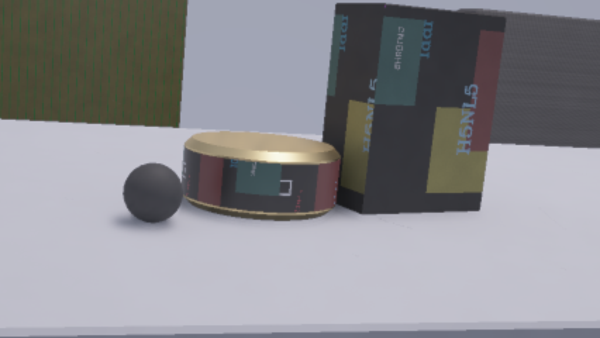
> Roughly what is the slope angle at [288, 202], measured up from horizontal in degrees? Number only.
90
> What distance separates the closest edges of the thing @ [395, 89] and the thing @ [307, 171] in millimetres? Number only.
5
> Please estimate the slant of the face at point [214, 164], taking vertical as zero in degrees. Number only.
0
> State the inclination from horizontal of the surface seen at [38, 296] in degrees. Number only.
0
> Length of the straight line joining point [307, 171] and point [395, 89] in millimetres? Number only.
71
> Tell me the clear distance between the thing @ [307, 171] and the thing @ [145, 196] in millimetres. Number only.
23
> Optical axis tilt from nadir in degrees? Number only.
81
